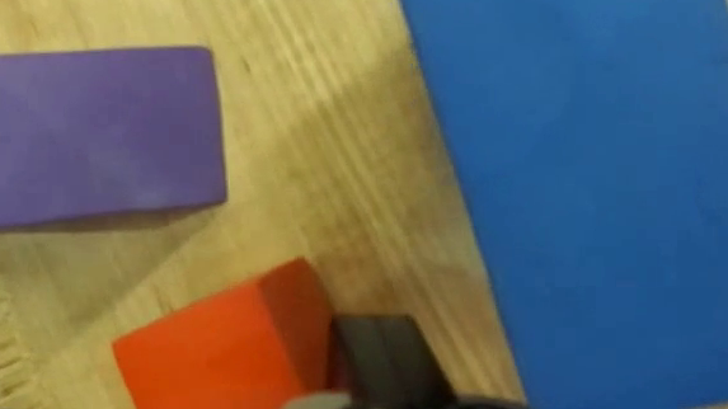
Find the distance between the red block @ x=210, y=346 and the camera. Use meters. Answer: around 0.181 metres
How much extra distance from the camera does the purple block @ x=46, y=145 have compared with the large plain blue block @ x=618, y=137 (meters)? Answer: around 0.063 metres
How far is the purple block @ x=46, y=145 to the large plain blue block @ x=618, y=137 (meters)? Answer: around 0.119 metres
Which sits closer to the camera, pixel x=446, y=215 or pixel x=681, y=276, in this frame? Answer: pixel x=681, y=276
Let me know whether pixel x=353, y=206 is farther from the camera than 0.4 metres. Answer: no
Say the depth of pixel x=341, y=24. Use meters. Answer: around 0.211 metres
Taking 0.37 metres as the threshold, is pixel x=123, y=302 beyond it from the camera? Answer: no
